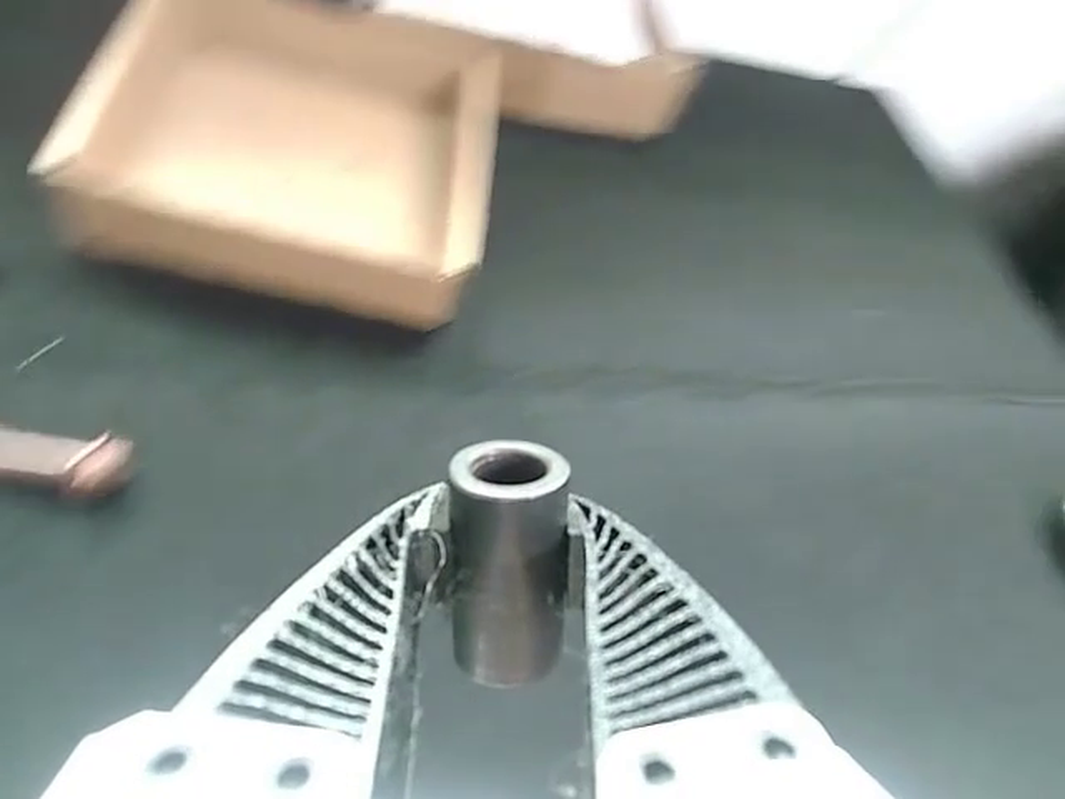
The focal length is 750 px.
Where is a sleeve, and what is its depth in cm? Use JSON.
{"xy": [508, 575], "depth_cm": 12.0}
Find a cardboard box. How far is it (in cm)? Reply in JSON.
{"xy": [252, 258], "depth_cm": 32.3}
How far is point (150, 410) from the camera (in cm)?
29.1
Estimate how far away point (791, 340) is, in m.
0.42
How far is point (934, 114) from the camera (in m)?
0.64
